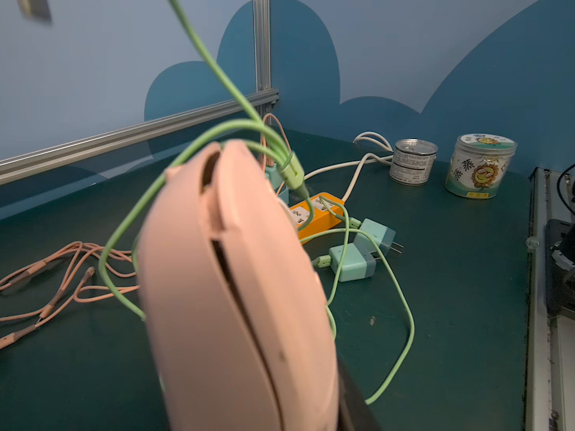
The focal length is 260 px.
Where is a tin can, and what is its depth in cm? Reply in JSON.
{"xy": [415, 151], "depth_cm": 47.8}
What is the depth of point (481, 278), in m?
0.32
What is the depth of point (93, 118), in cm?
54.5
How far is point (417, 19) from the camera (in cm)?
55.8
